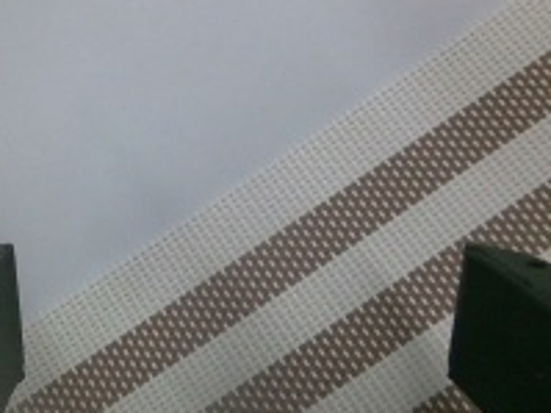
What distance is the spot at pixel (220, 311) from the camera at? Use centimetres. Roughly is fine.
13 cm
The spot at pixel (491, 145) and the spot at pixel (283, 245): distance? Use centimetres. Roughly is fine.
5 cm
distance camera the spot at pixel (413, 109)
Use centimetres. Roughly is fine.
14 cm
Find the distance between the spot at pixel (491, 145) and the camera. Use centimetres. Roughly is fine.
14 cm
